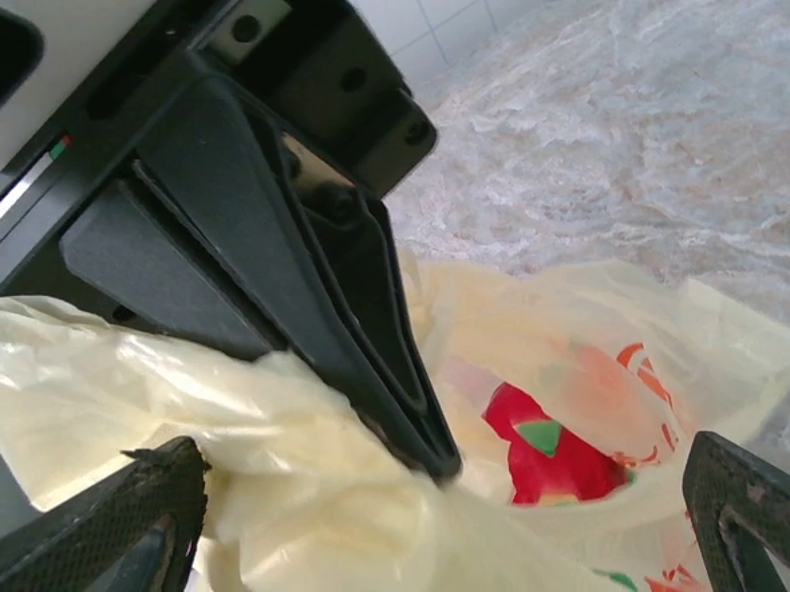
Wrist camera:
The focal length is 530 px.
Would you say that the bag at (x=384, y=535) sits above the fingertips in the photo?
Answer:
no
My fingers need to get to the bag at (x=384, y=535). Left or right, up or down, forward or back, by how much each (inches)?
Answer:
0.4 to the left / 0.1 down / 0.5 back
